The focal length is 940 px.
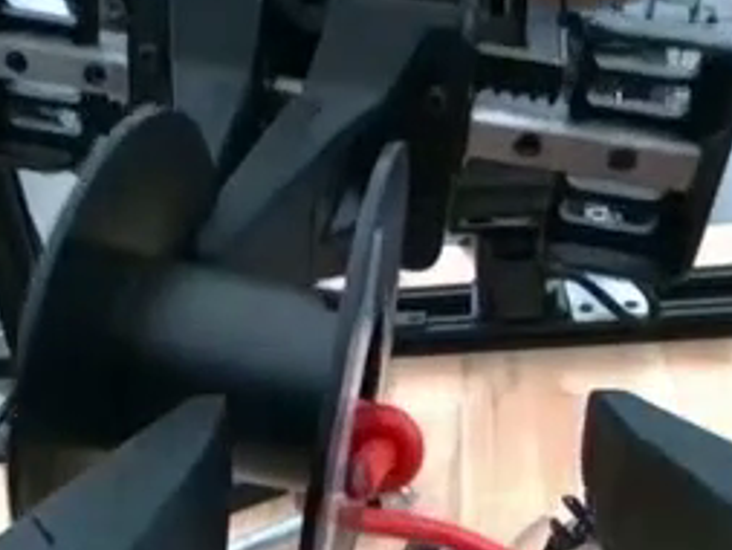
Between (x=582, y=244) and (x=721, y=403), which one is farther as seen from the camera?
(x=721, y=403)

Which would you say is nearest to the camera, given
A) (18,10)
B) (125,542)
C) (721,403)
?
(125,542)

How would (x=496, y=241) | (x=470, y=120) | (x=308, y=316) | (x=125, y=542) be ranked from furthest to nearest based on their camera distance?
(x=496, y=241)
(x=470, y=120)
(x=308, y=316)
(x=125, y=542)

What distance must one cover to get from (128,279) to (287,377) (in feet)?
0.082

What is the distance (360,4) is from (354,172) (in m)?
0.034

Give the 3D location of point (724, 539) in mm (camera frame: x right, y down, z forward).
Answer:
(29, 22, 78)

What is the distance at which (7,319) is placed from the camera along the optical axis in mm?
688

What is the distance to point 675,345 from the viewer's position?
2.111 ft

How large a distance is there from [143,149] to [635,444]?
0.245 feet

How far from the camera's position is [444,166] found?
7.63 inches

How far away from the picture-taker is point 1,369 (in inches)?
27.94

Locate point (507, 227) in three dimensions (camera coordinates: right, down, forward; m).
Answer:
(0.092, -0.032, 0.626)

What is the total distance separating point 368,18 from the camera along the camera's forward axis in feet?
0.603

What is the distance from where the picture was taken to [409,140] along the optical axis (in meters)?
0.191

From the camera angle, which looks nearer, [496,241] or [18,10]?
[18,10]

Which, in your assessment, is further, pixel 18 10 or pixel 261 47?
pixel 18 10

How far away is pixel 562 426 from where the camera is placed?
1.874ft

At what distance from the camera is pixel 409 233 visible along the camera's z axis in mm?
203

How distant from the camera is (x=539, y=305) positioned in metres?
0.651

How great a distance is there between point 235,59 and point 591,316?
0.507 meters

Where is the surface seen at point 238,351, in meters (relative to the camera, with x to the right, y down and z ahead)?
(-0.017, 0.010, 0.125)

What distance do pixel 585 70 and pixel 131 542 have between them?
0.161 meters
